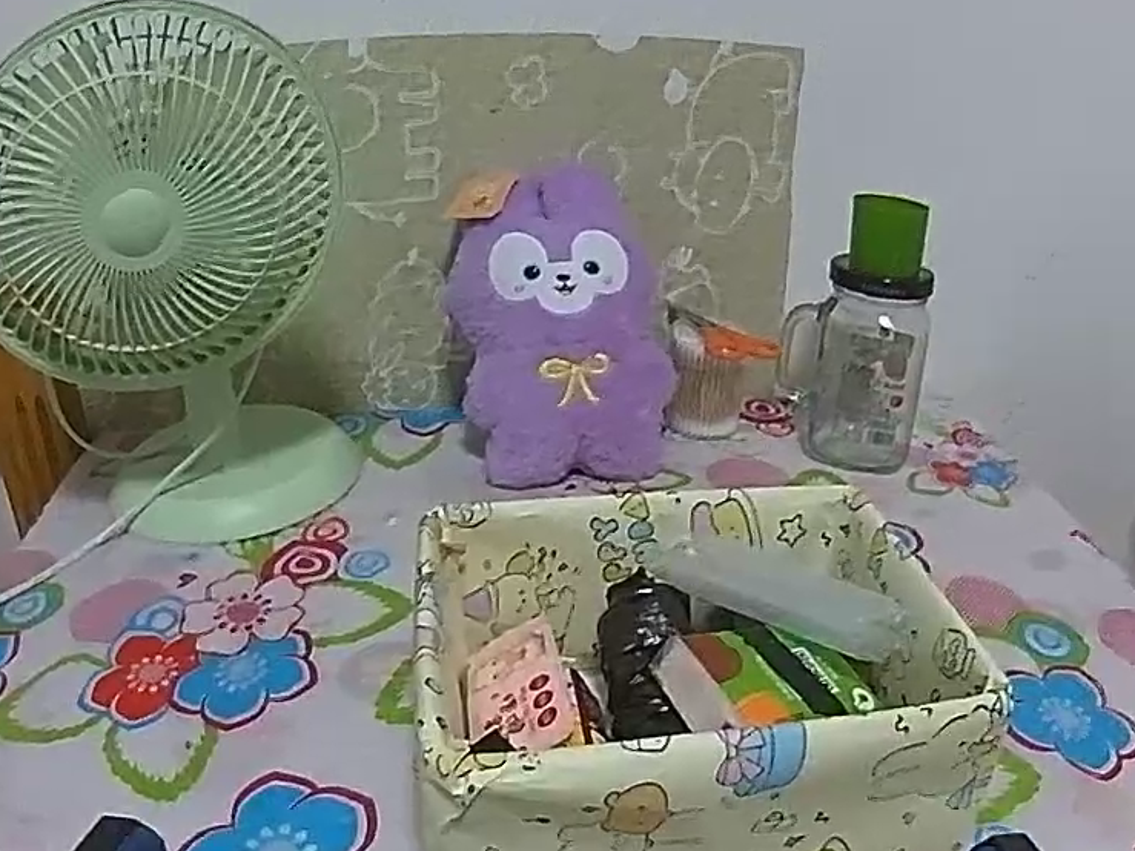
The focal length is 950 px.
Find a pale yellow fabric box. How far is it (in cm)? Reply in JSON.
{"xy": [699, 819], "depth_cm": 28.4}
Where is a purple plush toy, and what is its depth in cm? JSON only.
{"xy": [558, 341], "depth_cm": 58.6}
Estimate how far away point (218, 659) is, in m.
0.461
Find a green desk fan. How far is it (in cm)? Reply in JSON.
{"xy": [154, 249], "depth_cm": 41.8}
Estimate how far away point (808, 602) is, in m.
0.343
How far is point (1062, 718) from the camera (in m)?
0.416
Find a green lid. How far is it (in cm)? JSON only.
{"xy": [890, 235], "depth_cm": 55.9}
